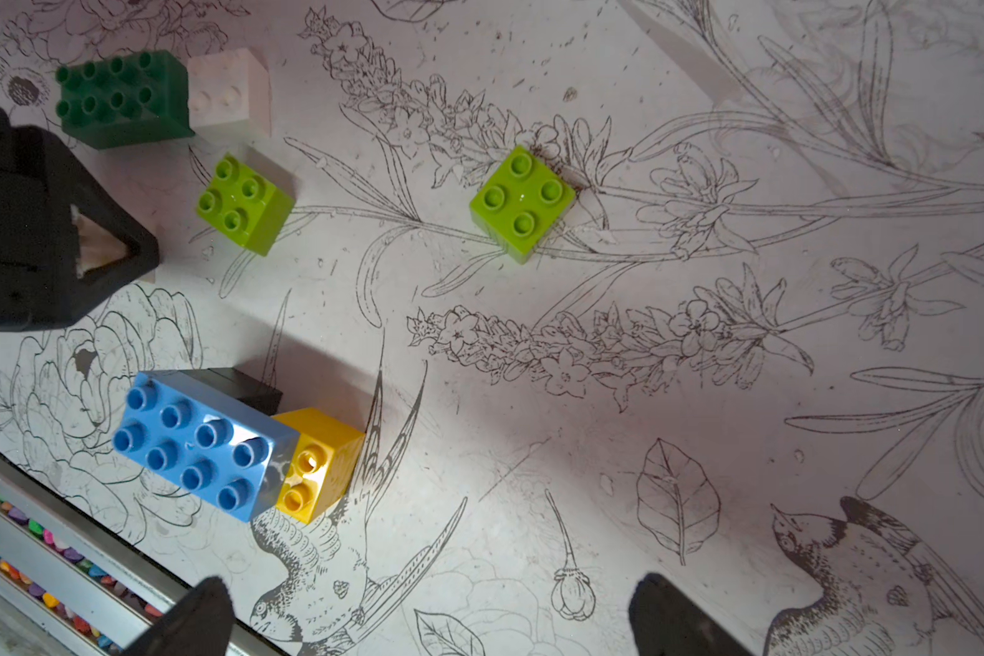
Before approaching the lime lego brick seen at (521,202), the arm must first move 3.7 cm to the right and 6.5 cm up.
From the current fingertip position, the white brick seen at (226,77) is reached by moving 9.9 cm to the left, 11.1 cm up and 17.2 cm forward.
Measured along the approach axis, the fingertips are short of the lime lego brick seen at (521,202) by 12.2 cm.
